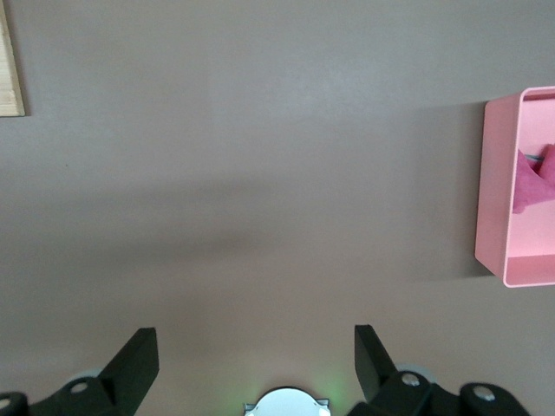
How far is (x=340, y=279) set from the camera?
65.6cm

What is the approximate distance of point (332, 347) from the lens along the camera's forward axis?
690 millimetres

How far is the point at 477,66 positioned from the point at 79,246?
0.790 meters

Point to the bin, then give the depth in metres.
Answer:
[495,186], 0.566 metres

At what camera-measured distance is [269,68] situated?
1.864 feet

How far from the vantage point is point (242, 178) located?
0.609 m

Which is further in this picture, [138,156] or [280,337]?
[280,337]

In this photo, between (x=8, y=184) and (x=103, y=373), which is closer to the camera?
(x=103, y=373)

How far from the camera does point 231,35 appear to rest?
1.824 ft

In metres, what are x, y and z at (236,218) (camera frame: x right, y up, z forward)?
(-0.081, -0.018, 0.626)

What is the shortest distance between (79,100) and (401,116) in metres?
0.561

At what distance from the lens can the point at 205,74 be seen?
0.569 meters

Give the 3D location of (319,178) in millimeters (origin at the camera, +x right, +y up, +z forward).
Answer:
(72, 57, 611)

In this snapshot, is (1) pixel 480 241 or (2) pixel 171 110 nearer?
(2) pixel 171 110

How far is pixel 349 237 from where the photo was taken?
2.089 feet

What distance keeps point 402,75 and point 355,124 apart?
11.2 cm

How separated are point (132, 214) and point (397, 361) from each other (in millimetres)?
612

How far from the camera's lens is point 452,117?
0.589 m
